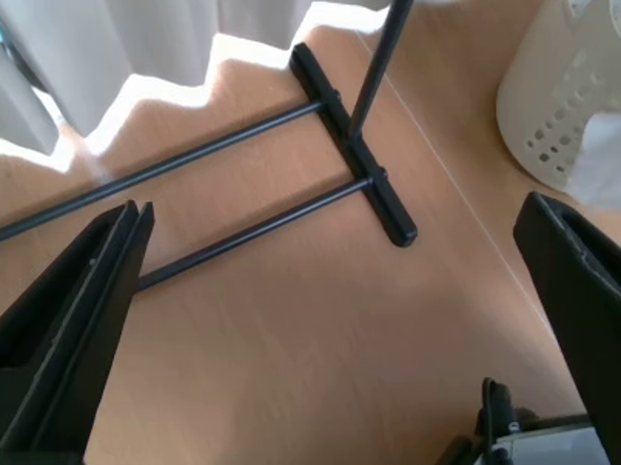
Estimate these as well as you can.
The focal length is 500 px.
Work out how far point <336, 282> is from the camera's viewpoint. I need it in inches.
31.7

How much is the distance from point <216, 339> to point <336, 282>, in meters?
0.206

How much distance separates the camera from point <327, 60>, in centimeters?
93.8

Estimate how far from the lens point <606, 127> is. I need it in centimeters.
59.9

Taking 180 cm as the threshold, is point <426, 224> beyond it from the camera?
nope

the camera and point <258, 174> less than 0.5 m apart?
nope

